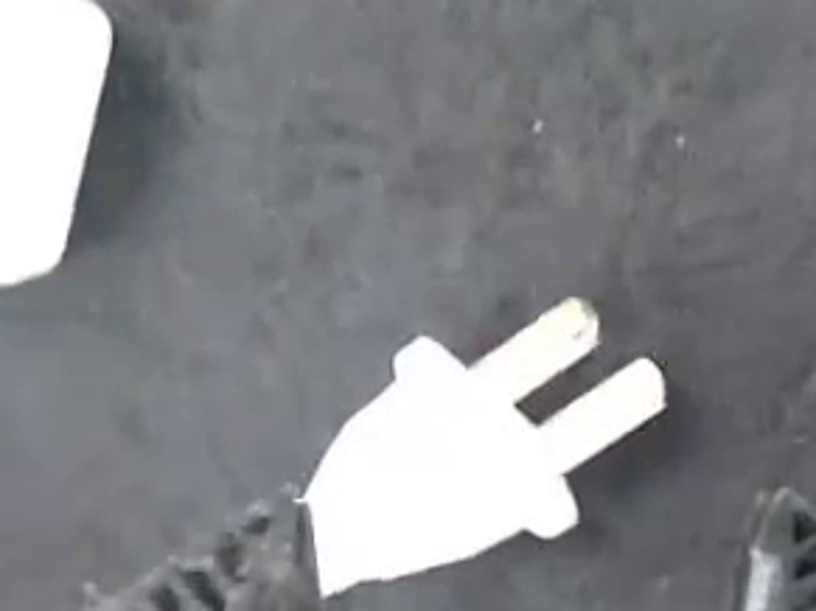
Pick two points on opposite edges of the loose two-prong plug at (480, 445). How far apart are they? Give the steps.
Real size ≈ 2.0 cm
Edges: (458, 359), (506, 540)
Apparent size = √((506 - 458)² + (540 - 359)²) = 187 px
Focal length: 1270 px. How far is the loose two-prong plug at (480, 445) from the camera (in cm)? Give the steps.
Depth = focal length × real size / apparent size = 1270 × 2.0 / 187 = 13.6 cm
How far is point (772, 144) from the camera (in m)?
0.130
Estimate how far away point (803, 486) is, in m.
0.135
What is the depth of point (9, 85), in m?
0.125
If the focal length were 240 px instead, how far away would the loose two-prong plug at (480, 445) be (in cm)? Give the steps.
Depth = focal length × real size / apparent size = 240 × 2.0 / 187 = 2.6 cm
